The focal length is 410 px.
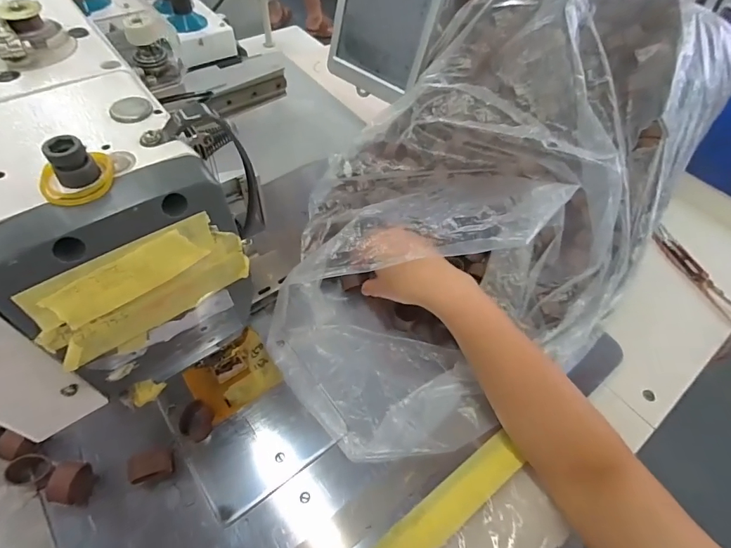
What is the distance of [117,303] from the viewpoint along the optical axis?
0.693ft

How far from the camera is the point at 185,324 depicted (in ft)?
0.82

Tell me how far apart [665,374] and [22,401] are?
56.5cm

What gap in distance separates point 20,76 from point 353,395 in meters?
0.34

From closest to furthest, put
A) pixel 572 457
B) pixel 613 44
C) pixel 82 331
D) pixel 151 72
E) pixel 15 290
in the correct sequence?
pixel 15 290 < pixel 82 331 < pixel 151 72 < pixel 572 457 < pixel 613 44

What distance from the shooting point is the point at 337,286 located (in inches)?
18.73

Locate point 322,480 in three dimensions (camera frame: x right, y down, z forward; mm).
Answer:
(-38, 179, 358)

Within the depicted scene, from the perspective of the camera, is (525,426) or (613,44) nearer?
(525,426)

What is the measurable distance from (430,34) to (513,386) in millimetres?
421

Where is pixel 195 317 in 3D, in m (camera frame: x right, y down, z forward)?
(-0.104, 0.027, 0.252)

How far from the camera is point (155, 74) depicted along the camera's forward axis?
298 millimetres

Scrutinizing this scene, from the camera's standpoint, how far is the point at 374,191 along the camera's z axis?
49.7 cm

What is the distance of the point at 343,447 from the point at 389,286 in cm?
15.3

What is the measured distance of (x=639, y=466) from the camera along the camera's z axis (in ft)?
1.04

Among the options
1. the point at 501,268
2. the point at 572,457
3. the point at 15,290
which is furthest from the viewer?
the point at 501,268

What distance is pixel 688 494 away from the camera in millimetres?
1861

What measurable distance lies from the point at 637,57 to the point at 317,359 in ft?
1.66

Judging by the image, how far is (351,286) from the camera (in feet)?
1.49

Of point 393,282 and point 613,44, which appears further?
point 613,44

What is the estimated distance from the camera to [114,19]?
2.029ft

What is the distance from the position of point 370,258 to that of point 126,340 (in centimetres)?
19.6

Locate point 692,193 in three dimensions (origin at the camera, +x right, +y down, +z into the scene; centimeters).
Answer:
(47.8, -11.8, 60.4)

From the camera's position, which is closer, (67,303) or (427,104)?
(67,303)
